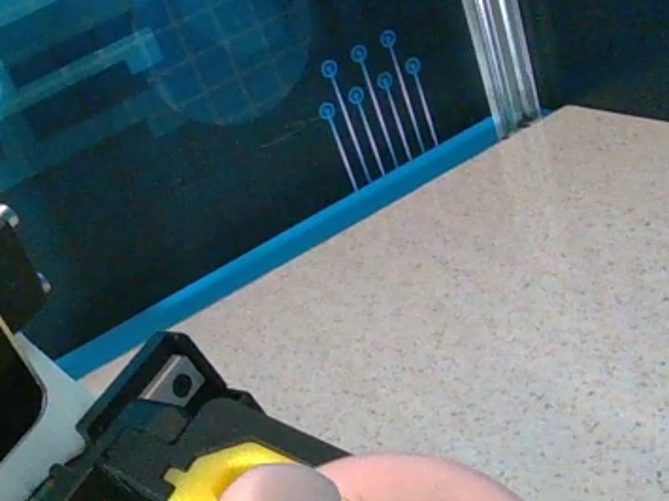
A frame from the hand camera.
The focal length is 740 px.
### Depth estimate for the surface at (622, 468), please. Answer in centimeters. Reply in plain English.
The depth of the surface at (622, 468) is 39.6 cm.

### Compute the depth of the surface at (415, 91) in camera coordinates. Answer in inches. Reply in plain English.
The surface at (415, 91) is at a depth of 32.8 in.

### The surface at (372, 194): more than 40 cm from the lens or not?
yes

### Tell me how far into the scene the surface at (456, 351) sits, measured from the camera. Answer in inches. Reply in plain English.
The surface at (456, 351) has a depth from the camera of 20.5 in.

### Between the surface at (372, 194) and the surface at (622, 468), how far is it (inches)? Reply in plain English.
As the crow flies, the surface at (622, 468) to the surface at (372, 194) is 18.7 in.

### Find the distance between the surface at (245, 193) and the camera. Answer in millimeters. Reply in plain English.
From the viewpoint of this photo, the surface at (245, 193) is 773 mm away.

